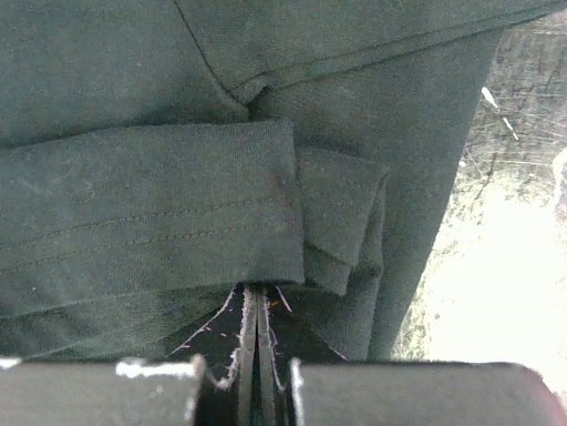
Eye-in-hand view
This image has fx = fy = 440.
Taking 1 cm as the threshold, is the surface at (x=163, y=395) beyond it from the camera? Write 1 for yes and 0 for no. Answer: 1
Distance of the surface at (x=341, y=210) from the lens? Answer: approx. 12.3 cm
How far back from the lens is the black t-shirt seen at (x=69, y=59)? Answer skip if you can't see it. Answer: approx. 13.8 cm
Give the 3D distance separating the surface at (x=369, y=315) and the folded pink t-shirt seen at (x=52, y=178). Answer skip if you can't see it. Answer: skip
